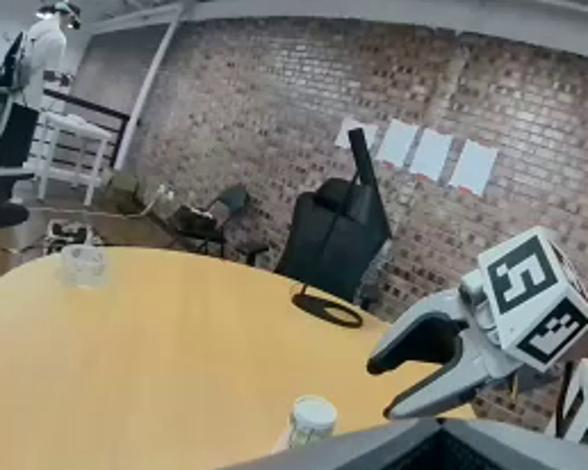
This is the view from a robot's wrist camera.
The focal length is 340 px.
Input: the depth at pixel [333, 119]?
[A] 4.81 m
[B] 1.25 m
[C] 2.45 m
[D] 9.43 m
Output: C
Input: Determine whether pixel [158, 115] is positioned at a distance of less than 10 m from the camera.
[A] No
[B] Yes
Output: B
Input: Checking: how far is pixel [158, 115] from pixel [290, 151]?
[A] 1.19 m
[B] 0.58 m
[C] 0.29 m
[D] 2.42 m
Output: D
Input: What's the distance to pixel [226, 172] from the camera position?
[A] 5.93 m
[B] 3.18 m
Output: B
